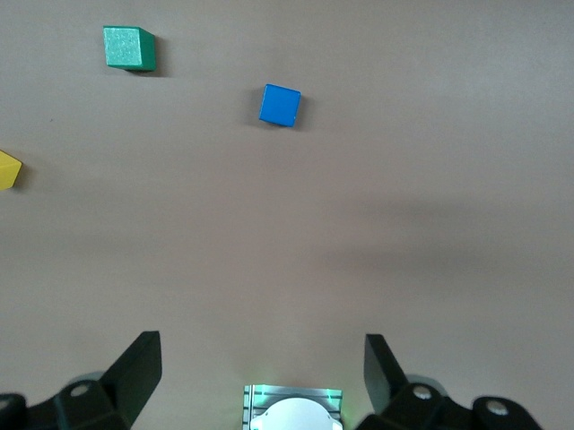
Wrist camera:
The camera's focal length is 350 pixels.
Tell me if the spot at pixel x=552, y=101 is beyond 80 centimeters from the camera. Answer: No
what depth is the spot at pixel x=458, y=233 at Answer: Seen from the camera, the spot at pixel x=458, y=233 lies at a depth of 59.7 centimeters.
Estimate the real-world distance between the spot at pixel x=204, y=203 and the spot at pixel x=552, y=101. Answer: The distance of the spot at pixel x=204, y=203 from the spot at pixel x=552, y=101 is about 57.3 centimeters.
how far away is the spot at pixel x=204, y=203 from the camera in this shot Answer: In this image, the depth of the spot at pixel x=204, y=203 is roughly 57.9 centimeters.
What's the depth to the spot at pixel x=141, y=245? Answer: From the lens, the spot at pixel x=141, y=245 is about 60.1 centimeters away.
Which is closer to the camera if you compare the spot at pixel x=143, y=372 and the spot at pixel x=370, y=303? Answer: In the depth comparison of the spot at pixel x=143, y=372 and the spot at pixel x=370, y=303, the closer one is the spot at pixel x=143, y=372.
